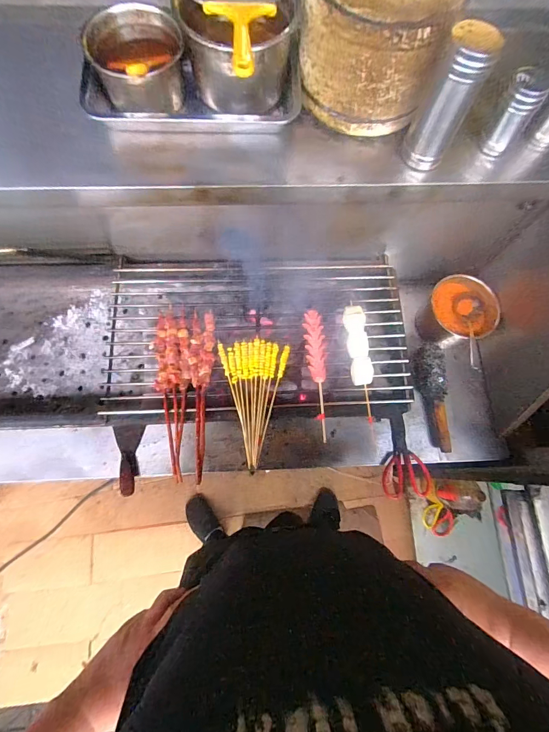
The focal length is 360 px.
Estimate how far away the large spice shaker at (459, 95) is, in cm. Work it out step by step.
Opposite edges: (484, 21), (417, 171)
Real size ≈ 21.8 cm
Size in the image = sqrt((484 - 417)^2 + (171 - 21)^2) = 164 px
Distance from the camera = focal length * real size / size in the image = 360 * 21.8 / 164 = 47.9 cm
